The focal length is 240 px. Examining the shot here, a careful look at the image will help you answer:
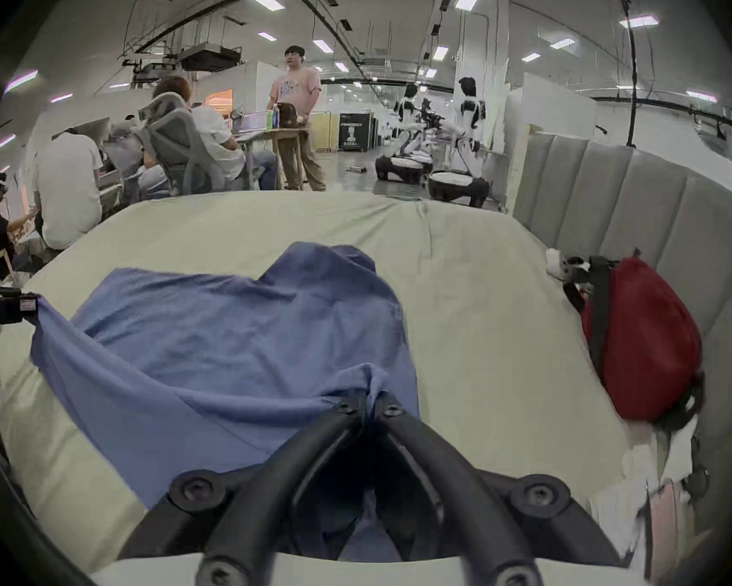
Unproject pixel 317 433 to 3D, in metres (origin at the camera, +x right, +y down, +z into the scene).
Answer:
(-0.017, 0.049, 0.074)

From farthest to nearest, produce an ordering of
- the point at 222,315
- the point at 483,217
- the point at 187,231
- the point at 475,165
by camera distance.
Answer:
the point at 475,165, the point at 483,217, the point at 187,231, the point at 222,315

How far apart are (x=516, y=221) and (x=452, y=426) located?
0.82 meters

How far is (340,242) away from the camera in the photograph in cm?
50.7

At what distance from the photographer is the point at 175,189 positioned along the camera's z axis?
97.5 centimetres

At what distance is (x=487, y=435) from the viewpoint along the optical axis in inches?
7.65

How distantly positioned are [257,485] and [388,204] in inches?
31.60

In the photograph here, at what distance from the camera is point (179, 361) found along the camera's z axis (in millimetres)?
229

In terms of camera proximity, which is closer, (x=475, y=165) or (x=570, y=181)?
(x=570, y=181)

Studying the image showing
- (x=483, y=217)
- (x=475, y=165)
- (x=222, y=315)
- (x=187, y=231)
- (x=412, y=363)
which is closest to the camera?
(x=412, y=363)

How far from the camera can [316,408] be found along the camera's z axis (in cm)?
19.2

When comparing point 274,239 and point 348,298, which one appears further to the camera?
point 274,239

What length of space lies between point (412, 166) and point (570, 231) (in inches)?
126.92

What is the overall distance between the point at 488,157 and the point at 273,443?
3627mm

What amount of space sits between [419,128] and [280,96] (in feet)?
6.44

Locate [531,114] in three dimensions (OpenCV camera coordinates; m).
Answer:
(1.803, -1.961, 1.748)

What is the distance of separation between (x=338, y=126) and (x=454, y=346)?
723.2 centimetres

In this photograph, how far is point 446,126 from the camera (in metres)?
2.09

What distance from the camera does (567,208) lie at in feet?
1.54

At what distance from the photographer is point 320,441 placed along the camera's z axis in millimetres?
70

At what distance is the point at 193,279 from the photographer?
35.9 centimetres

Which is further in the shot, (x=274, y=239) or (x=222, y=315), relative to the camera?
(x=274, y=239)

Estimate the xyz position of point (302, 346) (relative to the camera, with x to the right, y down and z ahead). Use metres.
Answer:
(-0.073, 0.061, 0.268)
